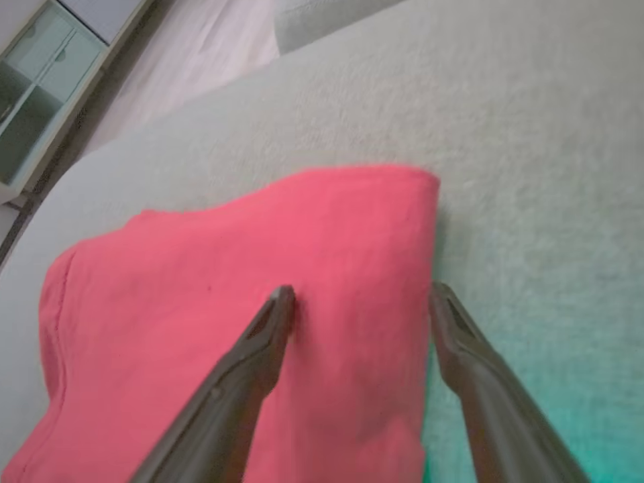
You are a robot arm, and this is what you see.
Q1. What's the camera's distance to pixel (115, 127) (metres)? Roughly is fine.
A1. 1.82 metres

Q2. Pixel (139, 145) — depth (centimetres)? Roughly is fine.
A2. 36 centimetres

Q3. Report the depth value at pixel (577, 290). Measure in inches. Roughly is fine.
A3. 4 inches

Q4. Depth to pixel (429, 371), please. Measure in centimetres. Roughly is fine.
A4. 10 centimetres

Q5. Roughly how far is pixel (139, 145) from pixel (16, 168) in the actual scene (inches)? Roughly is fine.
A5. 75 inches

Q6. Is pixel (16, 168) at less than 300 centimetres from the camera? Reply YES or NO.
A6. YES

